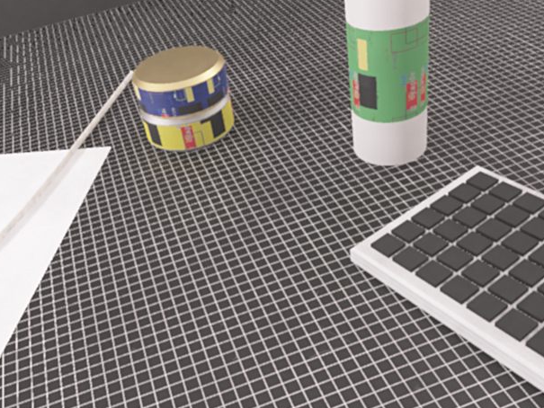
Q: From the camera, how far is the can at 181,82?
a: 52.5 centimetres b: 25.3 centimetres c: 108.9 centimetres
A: a
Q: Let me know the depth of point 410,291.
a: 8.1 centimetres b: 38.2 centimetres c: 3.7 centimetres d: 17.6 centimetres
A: b
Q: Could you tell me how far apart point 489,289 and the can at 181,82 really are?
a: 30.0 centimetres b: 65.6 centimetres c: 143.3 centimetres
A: a
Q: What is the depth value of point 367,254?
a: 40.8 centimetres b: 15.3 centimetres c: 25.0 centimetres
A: a
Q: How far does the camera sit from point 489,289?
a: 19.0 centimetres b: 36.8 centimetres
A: b
